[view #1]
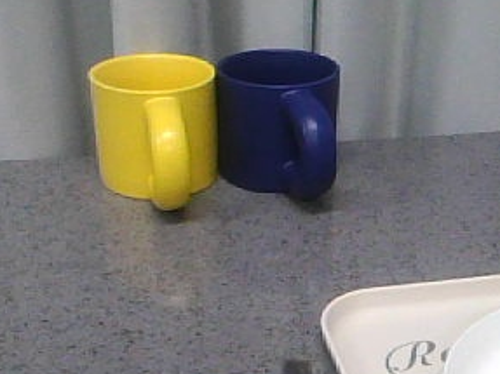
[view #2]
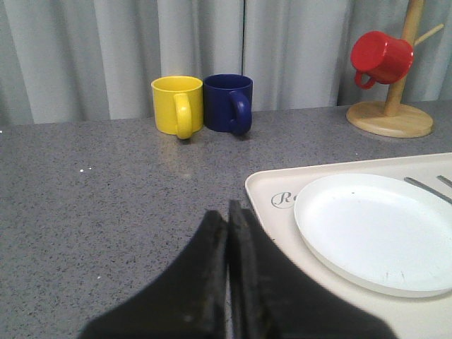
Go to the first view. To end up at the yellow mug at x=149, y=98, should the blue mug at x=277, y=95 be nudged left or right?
left

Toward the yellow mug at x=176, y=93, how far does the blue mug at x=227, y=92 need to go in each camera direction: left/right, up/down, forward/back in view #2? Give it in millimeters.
left by 82, down by 4, back by 8

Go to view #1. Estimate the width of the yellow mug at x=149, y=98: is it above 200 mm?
no

